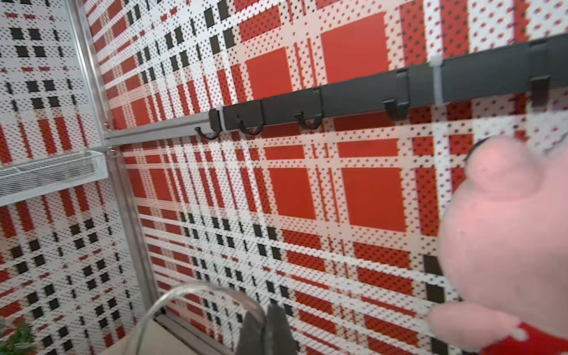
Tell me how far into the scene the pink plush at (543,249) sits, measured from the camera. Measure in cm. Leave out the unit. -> 17.3
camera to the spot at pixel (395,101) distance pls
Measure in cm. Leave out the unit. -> 24.8
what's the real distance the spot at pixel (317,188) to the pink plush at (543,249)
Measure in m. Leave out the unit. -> 0.234
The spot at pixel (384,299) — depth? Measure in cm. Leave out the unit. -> 37.6
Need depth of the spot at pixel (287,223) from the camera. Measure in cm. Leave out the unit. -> 43.4
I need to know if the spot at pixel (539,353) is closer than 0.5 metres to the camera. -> yep
